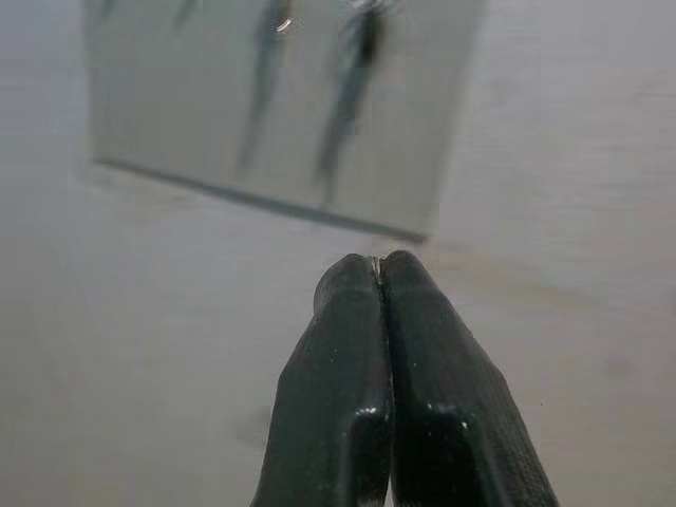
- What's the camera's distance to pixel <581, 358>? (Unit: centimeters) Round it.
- I'd estimate 30 cm.
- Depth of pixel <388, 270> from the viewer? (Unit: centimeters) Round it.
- The depth is 9 cm.
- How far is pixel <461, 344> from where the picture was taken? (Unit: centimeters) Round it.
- 7 cm.
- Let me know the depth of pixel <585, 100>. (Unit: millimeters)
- Its depth is about 250 mm.
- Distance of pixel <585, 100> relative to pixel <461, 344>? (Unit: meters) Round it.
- roughly 0.24 m
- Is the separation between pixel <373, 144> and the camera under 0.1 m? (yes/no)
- no
